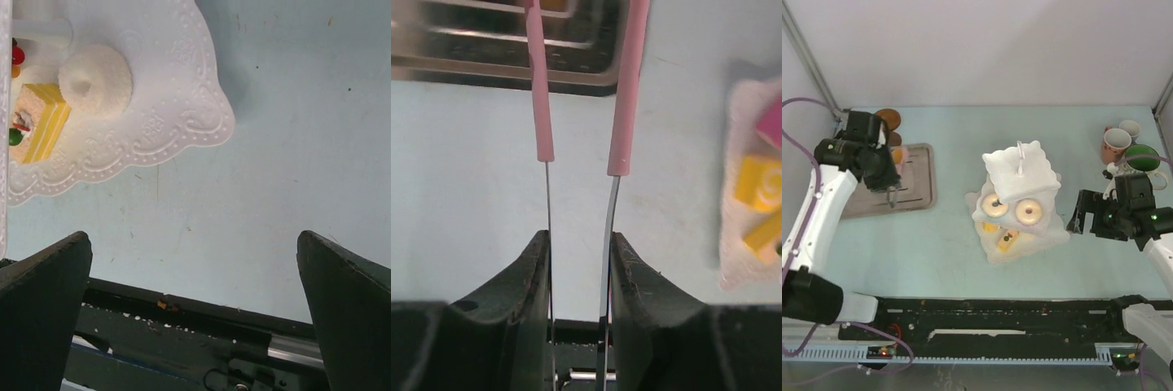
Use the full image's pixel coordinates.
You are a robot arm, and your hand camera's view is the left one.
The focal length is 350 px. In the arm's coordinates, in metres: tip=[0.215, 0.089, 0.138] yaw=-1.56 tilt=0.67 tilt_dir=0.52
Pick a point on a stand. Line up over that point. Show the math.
Stand: at (171, 106)
Where the gripper would land: (257, 167)
Gap right in the picture: about -0.068 m
Gap up in the picture: about 0.046 m
Picture right, in the arm's axes = (cos(yaw), sin(yaw)) = (cos(-1.56), sin(-1.56)) = (0.011, -1.000)
Picture up, in the arm's axes = (-sin(yaw), cos(yaw)) = (1.000, 0.011)
Move = gap right * picture right + gap up * picture up = -0.068 * (0.011, -1.000) + 0.046 * (1.000, 0.011) = (0.045, 0.069) m
Target = tip + move = (0.215, 0.089) + (0.045, 0.069) = (0.260, 0.158) m
Distance to move = sqrt(0.045^2 + 0.069^2) = 0.082 m
Lined up to begin with (within 0.02 m)? 0.082 >= 0.02, so no
